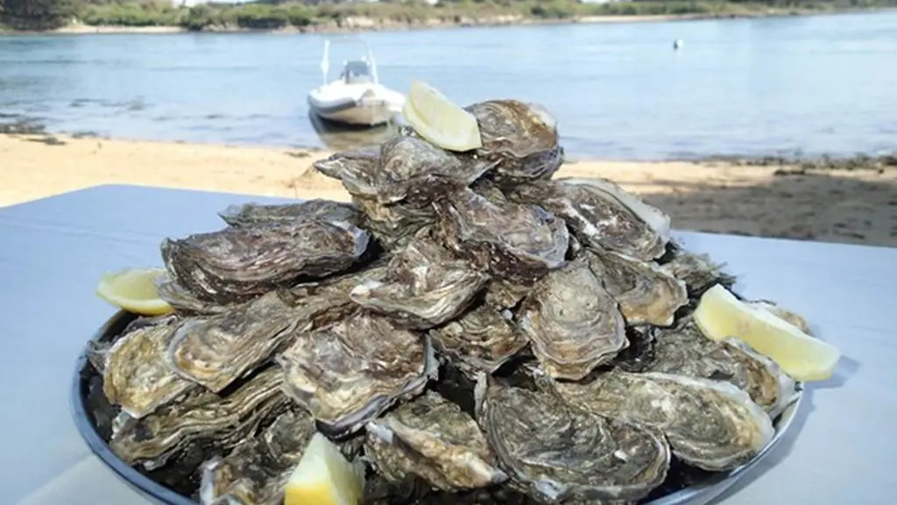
<question>Need to know how long the lemon wedge near (764, 334) is before moving on.</question>
<answer>Around 6.8 cm.</answer>
<question>Depth estimate for the lemon wedge near (764, 334), please.</question>
<answer>Around 53.9 cm.</answer>
<question>How long is the oyster near (680, 414) please?</question>
<answer>Around 9.8 cm.</answer>
